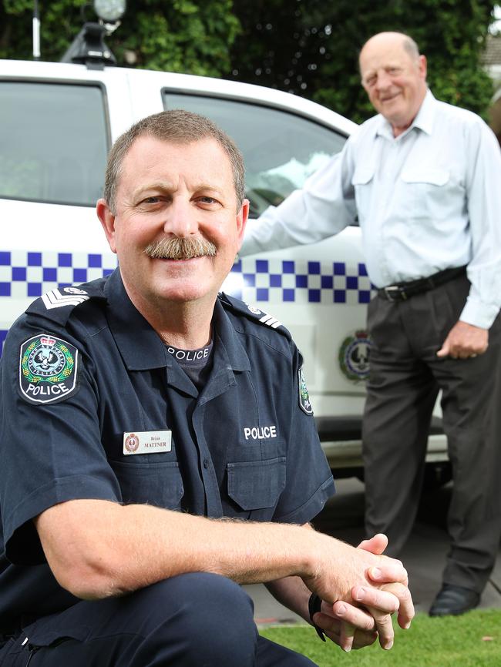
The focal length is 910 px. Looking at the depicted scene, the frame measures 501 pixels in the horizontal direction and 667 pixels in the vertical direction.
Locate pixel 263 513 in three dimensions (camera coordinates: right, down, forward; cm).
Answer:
(2, 33, 166)

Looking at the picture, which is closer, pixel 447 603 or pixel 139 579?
pixel 139 579

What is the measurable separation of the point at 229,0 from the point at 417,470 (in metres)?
7.25

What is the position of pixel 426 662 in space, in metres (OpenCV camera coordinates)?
(0.48, 0.90, 2.48)

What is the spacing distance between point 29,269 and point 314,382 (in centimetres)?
108

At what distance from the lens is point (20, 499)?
135cm

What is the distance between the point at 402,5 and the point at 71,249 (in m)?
8.04

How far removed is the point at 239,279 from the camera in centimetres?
307

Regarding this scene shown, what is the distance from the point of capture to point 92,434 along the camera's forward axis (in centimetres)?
142

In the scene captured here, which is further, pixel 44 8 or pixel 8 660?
pixel 44 8

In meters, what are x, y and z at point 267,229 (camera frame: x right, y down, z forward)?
(0.06, -0.35, 3.09)

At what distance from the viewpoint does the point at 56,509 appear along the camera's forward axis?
4.34 feet

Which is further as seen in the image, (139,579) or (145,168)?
(145,168)

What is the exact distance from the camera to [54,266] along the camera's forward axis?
9.23ft

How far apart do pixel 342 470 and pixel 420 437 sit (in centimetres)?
66

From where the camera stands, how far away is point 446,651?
2572mm

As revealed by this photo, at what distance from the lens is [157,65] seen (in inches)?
346

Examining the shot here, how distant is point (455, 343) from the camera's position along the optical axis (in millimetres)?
2922

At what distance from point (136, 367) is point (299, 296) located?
5.55 ft

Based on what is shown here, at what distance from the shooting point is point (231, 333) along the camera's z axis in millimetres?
1687

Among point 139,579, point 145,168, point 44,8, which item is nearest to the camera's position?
point 139,579

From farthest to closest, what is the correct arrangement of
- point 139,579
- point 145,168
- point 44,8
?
point 44,8, point 145,168, point 139,579

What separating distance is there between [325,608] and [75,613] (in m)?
0.42
